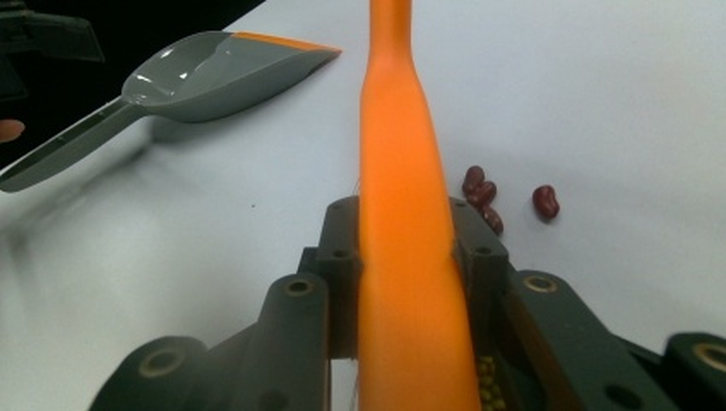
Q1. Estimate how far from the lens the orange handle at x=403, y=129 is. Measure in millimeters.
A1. Depth: 94 mm.

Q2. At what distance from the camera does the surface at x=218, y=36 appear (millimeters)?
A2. Depth: 402 mm.

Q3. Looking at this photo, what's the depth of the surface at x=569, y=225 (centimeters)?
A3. 14.5 cm.

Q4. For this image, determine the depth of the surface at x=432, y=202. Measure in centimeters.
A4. Close to 8.6 cm.

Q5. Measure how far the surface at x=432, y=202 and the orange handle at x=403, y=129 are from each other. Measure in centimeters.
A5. Looks like 2.1 cm.

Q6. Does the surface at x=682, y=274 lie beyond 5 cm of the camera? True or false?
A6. true

